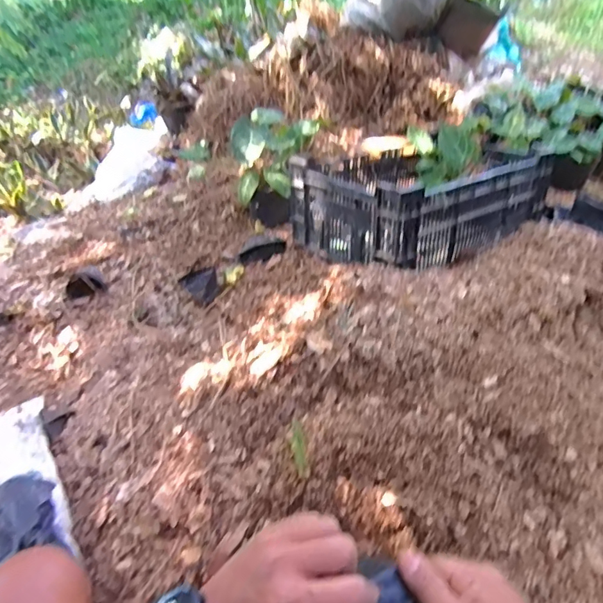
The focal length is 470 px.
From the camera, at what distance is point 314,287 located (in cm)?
100.9

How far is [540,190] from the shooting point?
4.169ft

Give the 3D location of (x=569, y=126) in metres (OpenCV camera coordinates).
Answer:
(0.951, -0.621, 1.655)

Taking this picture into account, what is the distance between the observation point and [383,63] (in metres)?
1.962

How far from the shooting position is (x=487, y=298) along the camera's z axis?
781mm

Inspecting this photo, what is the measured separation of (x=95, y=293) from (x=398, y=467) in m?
0.975

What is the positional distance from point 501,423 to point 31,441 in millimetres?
828

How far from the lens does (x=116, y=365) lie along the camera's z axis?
1.059m

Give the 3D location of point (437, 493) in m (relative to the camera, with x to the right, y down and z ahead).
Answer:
(0.198, 0.279, 0.676)

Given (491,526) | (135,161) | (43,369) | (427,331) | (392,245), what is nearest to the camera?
(491,526)

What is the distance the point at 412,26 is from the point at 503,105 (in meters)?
0.608

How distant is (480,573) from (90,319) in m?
1.126

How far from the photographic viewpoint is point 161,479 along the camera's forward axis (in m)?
0.713

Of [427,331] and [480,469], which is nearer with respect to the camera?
[480,469]

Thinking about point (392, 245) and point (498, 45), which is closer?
point (392, 245)

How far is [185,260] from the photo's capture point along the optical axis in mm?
1431

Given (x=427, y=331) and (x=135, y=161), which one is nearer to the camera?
(x=427, y=331)

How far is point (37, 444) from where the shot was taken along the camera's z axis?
871mm

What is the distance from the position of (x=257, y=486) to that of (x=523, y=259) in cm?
63.6

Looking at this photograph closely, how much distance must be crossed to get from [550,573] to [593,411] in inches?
9.71

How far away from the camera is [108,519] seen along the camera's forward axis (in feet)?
2.403

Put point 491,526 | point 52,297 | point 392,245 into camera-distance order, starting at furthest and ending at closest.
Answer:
1. point 52,297
2. point 392,245
3. point 491,526

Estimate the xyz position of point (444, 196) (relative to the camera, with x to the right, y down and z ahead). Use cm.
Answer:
(32.0, -23.4, 104.1)
